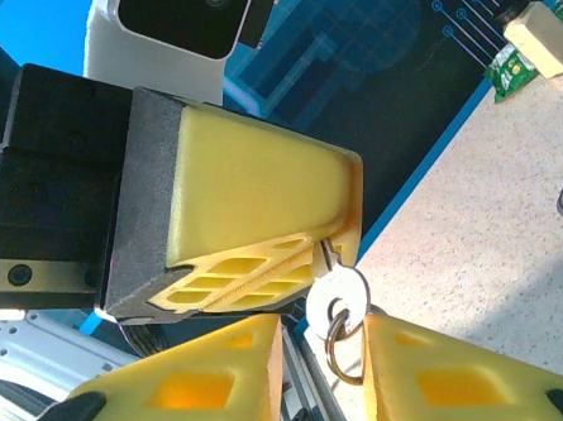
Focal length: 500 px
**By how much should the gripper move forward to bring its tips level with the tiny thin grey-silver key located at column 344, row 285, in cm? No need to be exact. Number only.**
1

